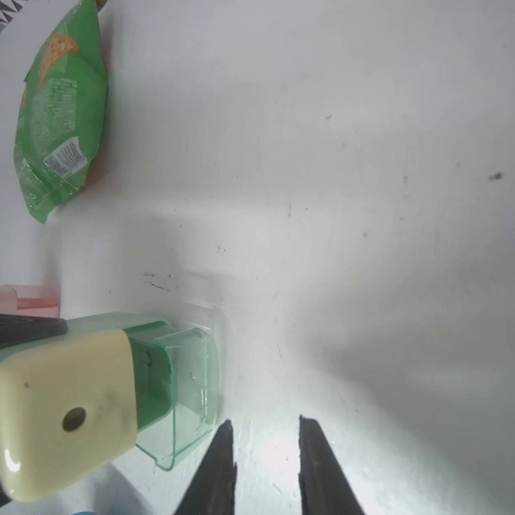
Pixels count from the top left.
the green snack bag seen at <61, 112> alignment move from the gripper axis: 13.7 centimetres left; 8.8 centimetres up
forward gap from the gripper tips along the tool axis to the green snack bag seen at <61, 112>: 16.7 centimetres
